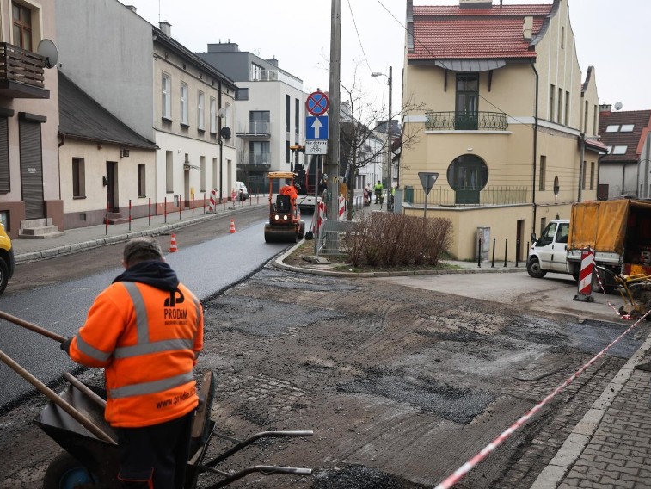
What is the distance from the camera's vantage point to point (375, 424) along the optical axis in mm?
6087

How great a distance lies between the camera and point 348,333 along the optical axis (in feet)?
31.4

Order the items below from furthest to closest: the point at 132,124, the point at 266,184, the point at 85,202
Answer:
the point at 266,184
the point at 132,124
the point at 85,202

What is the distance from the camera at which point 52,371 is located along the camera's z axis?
7171mm

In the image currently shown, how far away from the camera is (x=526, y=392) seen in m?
7.37

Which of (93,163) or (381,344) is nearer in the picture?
(381,344)

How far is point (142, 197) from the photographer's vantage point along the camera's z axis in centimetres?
3127

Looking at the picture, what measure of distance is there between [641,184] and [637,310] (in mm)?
50366

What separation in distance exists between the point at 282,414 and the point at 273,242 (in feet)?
50.5

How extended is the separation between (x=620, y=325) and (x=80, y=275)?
10202 mm

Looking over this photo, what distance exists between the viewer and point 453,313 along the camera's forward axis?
1151 cm

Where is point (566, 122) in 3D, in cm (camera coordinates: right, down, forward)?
(1369, -692, 3992)

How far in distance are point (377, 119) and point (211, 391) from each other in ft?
101

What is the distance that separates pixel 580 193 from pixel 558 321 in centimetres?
3236

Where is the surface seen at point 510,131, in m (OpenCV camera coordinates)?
(8.78, -5.37, 33.37)

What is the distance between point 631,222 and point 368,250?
770cm

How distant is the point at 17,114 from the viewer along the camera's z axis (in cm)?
2111

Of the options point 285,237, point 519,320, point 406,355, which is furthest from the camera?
point 285,237

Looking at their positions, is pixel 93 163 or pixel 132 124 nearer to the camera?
pixel 93 163

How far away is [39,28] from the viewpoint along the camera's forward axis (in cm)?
2223

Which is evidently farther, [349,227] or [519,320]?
[349,227]

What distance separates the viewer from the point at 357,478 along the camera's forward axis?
495 cm

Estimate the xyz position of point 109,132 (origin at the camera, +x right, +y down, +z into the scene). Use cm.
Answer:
(-879, -457, 2874)
